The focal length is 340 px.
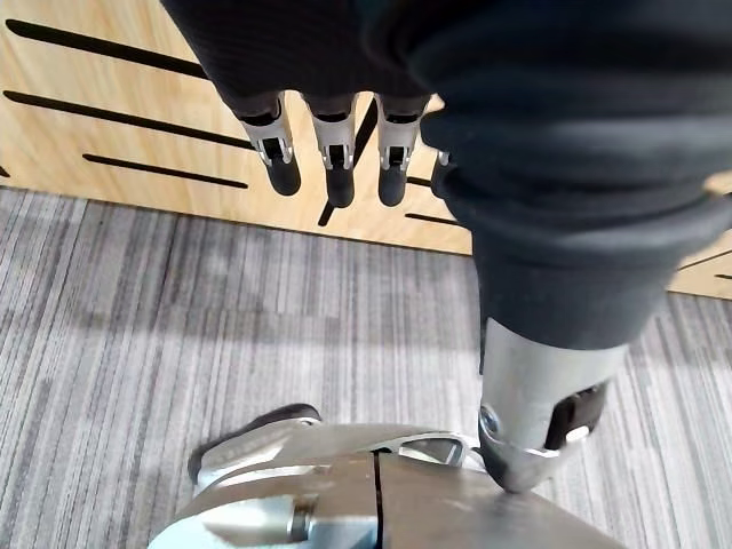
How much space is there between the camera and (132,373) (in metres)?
0.534

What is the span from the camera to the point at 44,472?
47.0cm

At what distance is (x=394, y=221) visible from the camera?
0.612 meters

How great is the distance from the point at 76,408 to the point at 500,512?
0.628 metres

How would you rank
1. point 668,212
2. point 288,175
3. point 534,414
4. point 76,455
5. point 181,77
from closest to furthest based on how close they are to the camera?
point 668,212 < point 534,414 < point 288,175 < point 181,77 < point 76,455

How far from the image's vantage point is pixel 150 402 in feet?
1.738

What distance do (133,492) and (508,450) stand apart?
0.601 meters

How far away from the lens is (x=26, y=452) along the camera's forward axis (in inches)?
18.52

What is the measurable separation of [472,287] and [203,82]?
0.629m

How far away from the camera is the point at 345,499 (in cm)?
9.9

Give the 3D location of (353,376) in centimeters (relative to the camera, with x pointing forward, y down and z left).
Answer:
(63.7, 16.9, 4.0)

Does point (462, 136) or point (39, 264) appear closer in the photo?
point (462, 136)

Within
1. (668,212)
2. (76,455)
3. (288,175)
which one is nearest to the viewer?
(668,212)

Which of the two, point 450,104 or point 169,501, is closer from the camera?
point 450,104

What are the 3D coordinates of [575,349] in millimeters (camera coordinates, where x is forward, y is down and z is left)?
(77, 14, -44)

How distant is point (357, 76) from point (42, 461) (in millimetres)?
669

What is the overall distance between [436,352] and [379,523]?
640 mm

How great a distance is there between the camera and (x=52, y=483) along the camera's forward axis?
0.470m

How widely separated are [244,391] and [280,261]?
0.791 ft

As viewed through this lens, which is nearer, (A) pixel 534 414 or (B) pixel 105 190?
(A) pixel 534 414

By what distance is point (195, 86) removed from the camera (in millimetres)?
341

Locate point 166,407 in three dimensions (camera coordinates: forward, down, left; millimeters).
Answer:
(534, 189, 322)

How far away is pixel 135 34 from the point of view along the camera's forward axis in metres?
0.293
